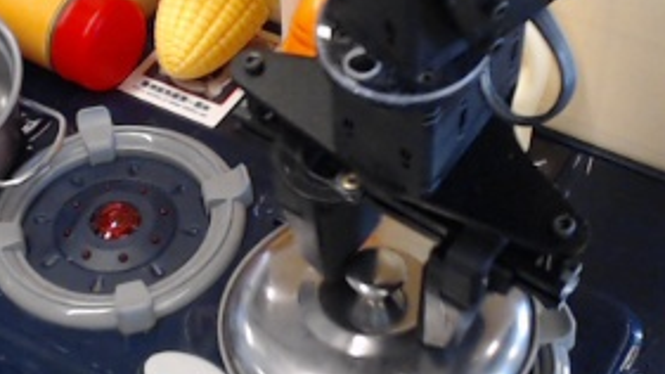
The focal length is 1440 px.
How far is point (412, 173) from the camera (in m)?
0.342
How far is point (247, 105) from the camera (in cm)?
38.6
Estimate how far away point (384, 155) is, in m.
0.343
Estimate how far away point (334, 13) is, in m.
0.318
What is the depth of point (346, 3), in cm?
31.0
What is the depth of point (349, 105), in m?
0.336
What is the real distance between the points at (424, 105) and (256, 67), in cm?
7.3
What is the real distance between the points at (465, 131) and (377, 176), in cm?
2.4
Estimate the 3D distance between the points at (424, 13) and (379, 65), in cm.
2.5
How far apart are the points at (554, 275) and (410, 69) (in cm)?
7.8
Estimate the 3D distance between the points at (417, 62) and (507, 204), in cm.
5.7
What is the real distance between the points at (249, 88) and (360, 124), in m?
0.042
